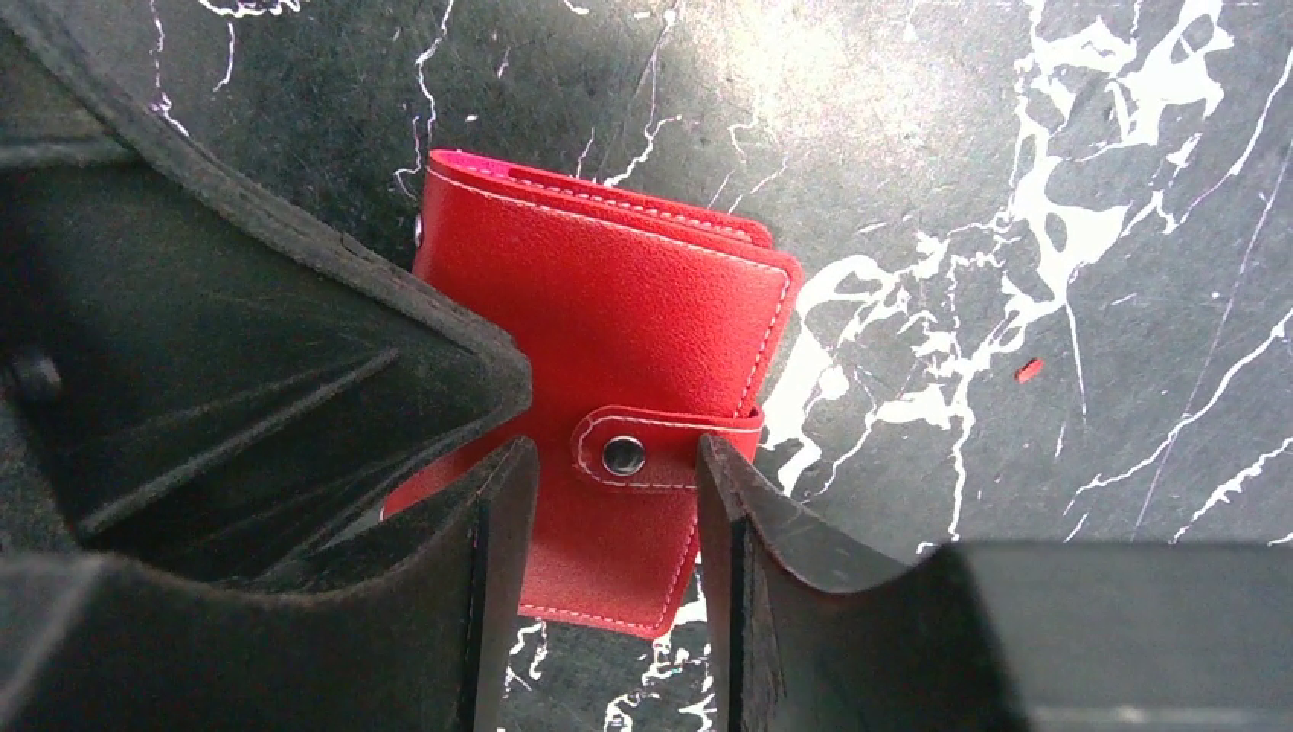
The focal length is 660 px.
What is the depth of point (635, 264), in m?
0.13
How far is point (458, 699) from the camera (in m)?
0.08
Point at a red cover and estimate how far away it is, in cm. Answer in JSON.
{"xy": [635, 285], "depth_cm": 13.3}
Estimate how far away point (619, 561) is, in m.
0.16
